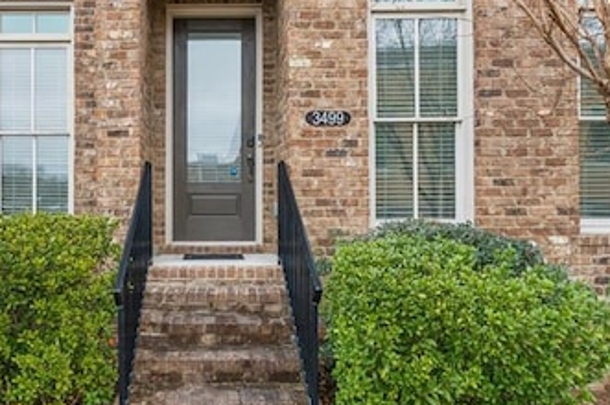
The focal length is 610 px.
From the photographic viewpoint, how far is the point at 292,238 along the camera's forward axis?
180 inches

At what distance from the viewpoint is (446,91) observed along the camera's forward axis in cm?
529

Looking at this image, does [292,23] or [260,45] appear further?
[260,45]

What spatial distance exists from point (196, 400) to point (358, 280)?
1.33 meters

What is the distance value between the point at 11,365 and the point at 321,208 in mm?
2566

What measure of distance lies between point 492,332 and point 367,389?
70 cm

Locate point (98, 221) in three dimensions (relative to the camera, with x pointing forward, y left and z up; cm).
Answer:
(381, 133, -12)

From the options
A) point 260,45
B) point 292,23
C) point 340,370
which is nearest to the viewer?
point 340,370

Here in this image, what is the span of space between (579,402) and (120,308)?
2553 millimetres

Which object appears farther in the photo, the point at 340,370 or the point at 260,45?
the point at 260,45

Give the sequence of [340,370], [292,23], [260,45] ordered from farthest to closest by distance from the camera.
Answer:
1. [260,45]
2. [292,23]
3. [340,370]

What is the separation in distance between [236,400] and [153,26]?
11.8 feet

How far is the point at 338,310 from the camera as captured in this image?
11.7ft

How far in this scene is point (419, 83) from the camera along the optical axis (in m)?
5.27

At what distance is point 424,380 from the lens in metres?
3.22

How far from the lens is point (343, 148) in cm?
500

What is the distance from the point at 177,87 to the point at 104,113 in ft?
3.87

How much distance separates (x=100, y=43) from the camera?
4813mm

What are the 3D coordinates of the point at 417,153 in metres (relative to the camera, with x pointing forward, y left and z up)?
(5.28, -0.93, 0.41)

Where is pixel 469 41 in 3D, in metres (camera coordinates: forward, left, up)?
(5.23, -1.34, 1.34)

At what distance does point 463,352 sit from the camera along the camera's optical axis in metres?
3.28

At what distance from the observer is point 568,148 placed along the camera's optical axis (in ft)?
17.2
